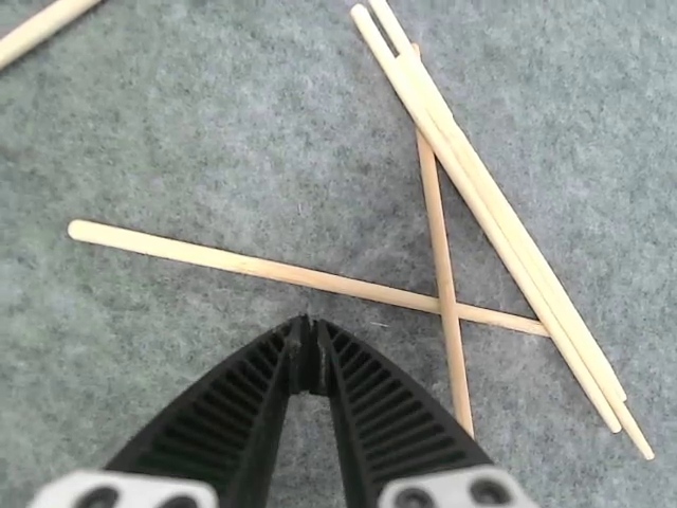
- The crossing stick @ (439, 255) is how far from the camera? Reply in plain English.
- Maybe 6.9 inches.
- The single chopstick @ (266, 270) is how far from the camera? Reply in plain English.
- Maybe 5.9 inches.
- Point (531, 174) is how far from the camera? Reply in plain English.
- Maybe 8.1 inches.
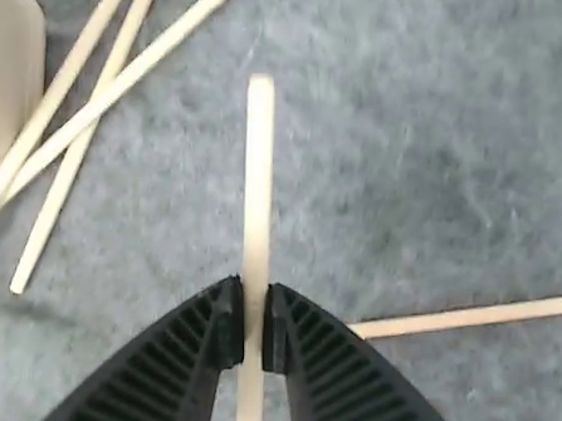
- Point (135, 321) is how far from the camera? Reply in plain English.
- Maybe 8.1 inches.
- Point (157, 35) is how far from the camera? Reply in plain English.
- Maybe 8.2 inches.
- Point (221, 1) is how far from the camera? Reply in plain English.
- Maybe 8.2 inches.
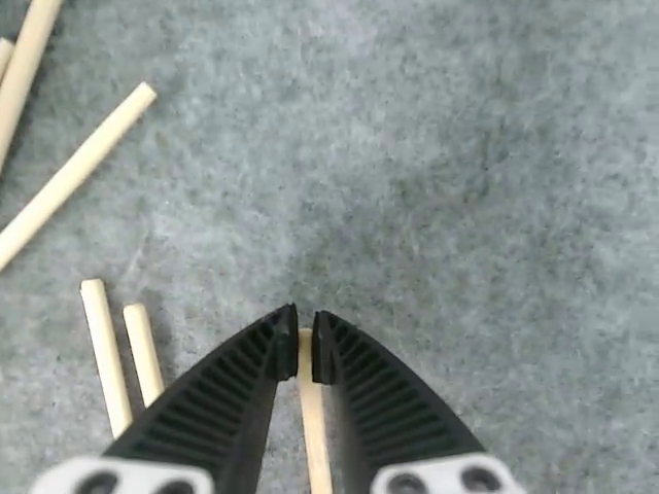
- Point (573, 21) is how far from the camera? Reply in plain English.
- Maybe 5.3 inches.
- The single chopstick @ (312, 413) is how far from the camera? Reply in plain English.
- Maybe 5.4 inches.
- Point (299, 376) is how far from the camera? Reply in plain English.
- Maybe 5.3 inches.
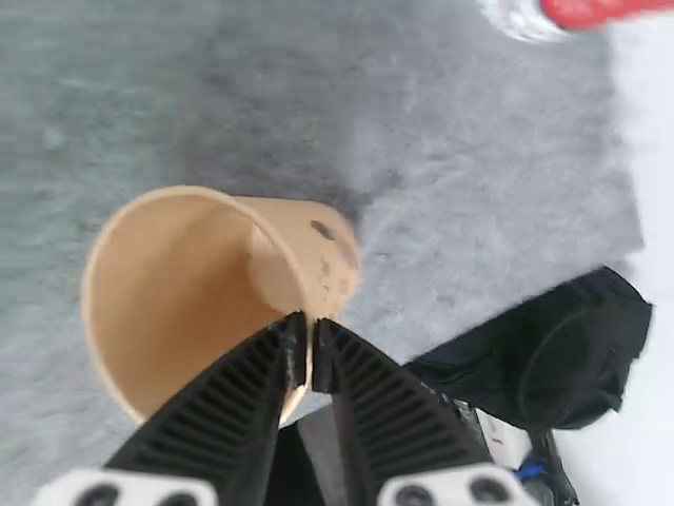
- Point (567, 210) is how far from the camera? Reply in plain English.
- Maybe 10.7 inches.
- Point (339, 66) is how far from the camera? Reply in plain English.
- Maybe 8.2 inches.
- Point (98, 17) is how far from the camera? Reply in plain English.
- Maybe 6.8 inches.
